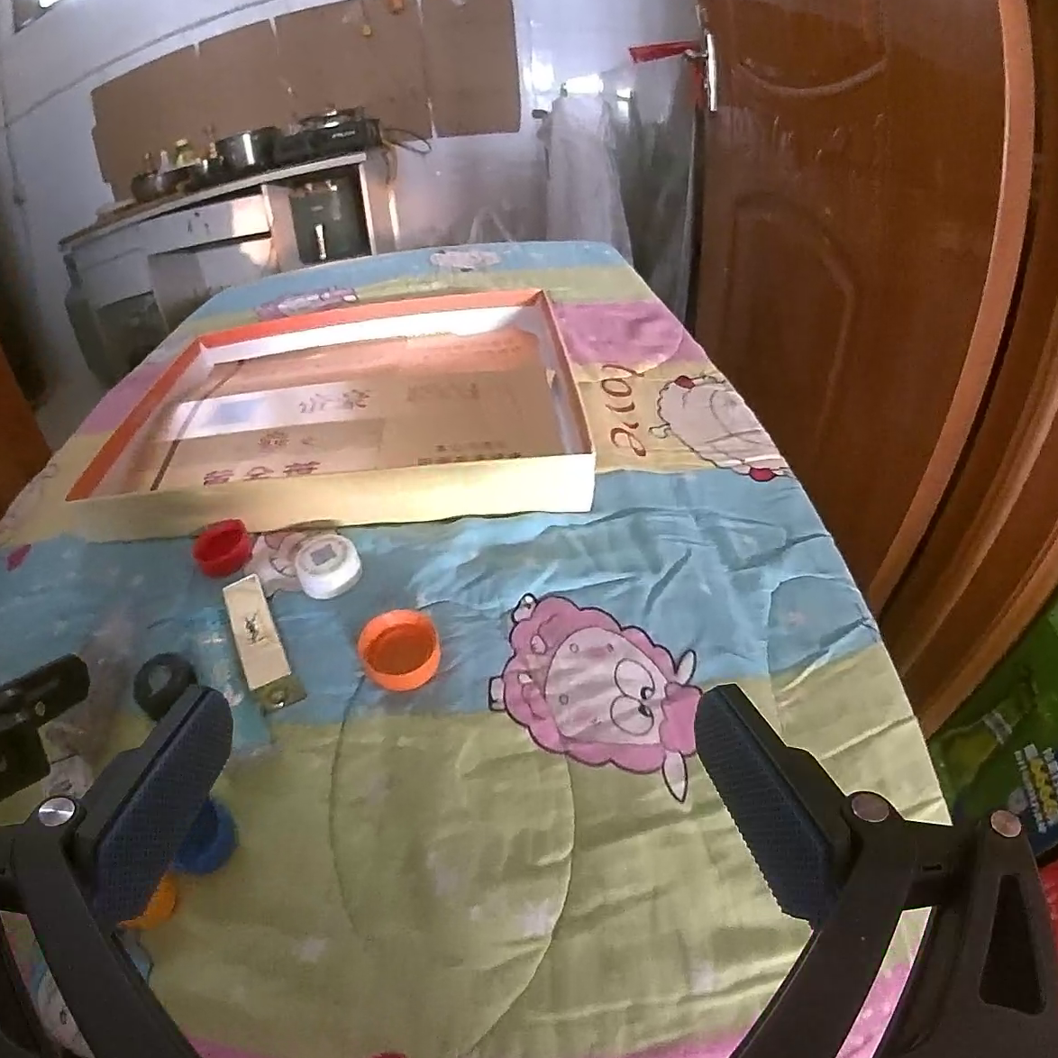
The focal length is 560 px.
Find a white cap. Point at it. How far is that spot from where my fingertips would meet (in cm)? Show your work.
Where the fingertips would meet: pixel (472, 681), depth ≈ 12.9 cm
White cap: pixel (330, 567), depth ≈ 23.7 cm
Ahead = object depth − fingertip depth = 23.7 − 12.9 = 10.8 cm
Right of the fingertips ≈ -6.1 cm
Down from the fingertips ≈ -1.9 cm
Distance = √(ahead² + right² + down²) = √(10.8² + (-6.1)² + (-1.9)²) = 12.5 cm
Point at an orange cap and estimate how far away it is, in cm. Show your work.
Pixel: (399, 652)
Edge pixels: (359, 656), (439, 646)
Span in pixels = √((439 − 359)² + (656 − 646)²) = 81 px
Physical span ≈ 3.1 cm
Depth = focal length × physical span ÷ span in pixels = 560 × 3.1 ÷ 81 = 21.4 cm
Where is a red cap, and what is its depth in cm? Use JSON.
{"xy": [224, 547], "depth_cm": 26.2}
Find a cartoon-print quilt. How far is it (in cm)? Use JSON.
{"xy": [500, 872], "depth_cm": 14.8}
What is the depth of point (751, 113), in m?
0.633
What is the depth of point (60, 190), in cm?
168.7
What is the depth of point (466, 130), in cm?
171.2
